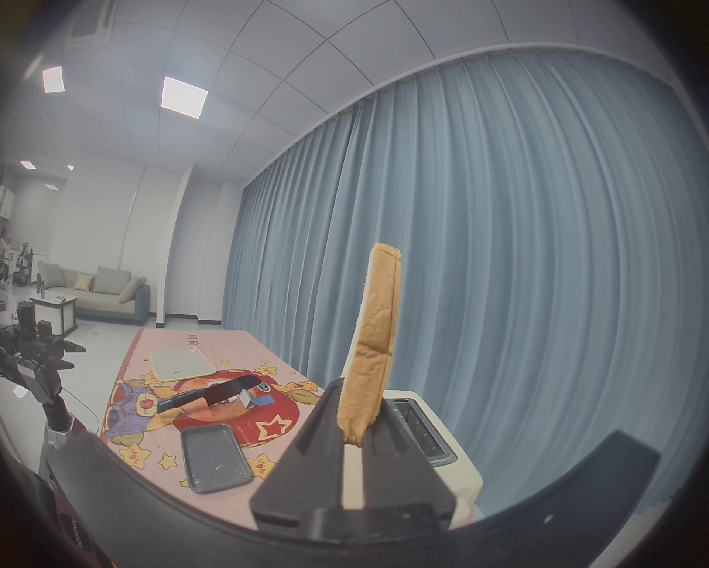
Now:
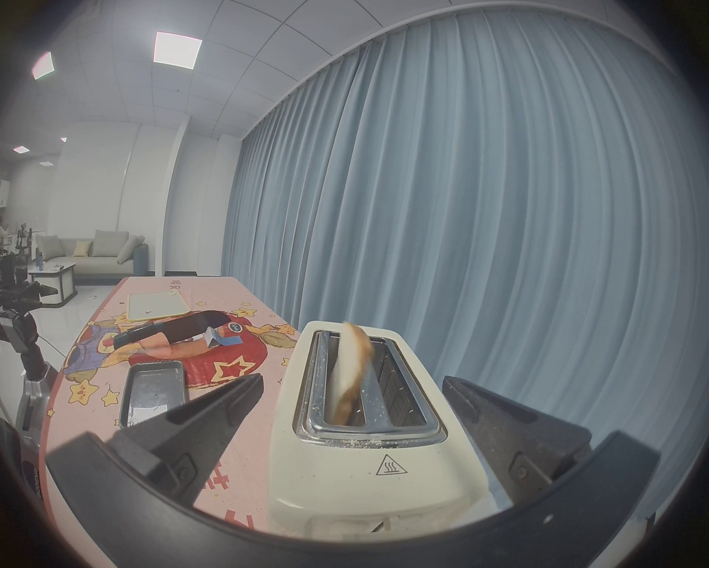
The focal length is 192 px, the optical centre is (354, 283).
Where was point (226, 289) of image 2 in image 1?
[243, 345]
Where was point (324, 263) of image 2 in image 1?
[330, 314]
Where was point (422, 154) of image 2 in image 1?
[417, 214]
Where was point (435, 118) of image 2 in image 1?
[427, 179]
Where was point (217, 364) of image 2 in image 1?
[259, 424]
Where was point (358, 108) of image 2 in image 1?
[356, 168]
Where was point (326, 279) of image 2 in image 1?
[333, 329]
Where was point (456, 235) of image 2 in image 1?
[452, 287]
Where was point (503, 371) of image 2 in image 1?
[505, 403]
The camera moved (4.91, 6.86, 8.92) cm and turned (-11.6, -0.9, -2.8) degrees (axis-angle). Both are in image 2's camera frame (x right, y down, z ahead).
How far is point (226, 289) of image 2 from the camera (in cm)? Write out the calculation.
In image 1: (243, 345)
Lens distortion: too large to triangulate
Depth by eye ≈ 74.0 cm
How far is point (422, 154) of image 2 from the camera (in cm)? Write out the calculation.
In image 1: (417, 214)
Lens distortion: too large to triangulate
Depth by eye ≈ 72.2 cm
